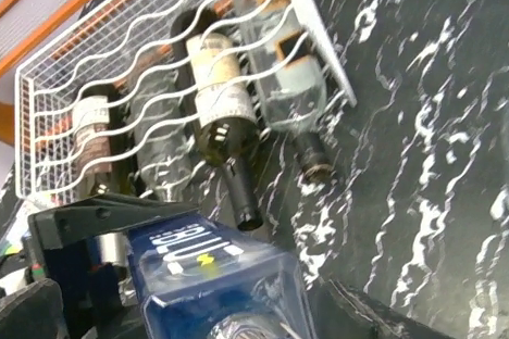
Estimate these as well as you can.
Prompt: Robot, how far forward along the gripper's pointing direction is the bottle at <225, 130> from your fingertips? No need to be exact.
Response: 33 centimetres

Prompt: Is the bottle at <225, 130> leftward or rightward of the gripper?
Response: right

